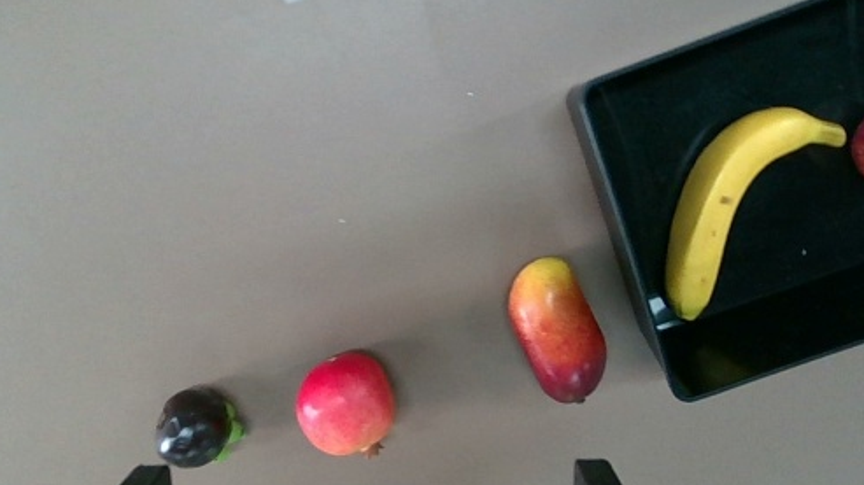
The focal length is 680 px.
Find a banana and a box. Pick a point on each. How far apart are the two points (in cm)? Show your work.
Banana: pixel (712, 214), depth ≈ 51.6 cm
Box: pixel (812, 351), depth ≈ 47.9 cm
Difference in the image plane ≈ 11.2 cm
Depth difference = 51.6 − 47.9 = 3.7 cm
Distance = √(difference in the image plane² + depth difference²) = √(11.2² + 3.7²) = 11.8 cm
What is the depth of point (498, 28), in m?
0.523
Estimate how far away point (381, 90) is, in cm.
53.2
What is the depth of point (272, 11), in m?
0.520
